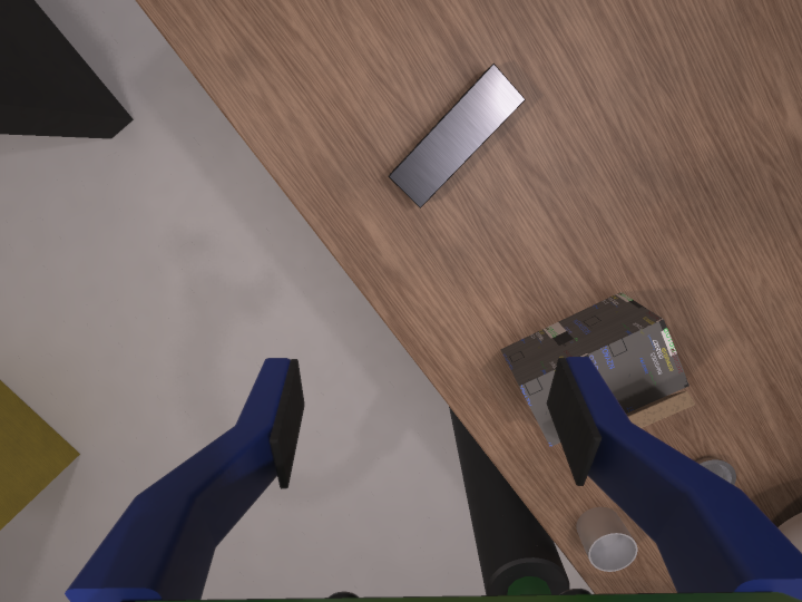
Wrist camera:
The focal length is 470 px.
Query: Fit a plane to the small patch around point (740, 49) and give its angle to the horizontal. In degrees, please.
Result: 0 degrees
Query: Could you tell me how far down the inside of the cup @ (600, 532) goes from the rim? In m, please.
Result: 0.028 metres
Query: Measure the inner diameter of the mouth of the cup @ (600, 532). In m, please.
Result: 0.045 metres
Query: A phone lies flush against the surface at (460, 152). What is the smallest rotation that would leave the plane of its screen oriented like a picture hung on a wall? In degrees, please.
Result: 90 degrees
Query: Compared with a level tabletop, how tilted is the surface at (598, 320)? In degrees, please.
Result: 90 degrees
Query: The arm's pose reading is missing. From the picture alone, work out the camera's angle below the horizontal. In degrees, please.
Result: 72 degrees
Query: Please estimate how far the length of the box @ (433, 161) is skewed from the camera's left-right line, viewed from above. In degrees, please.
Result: 46 degrees
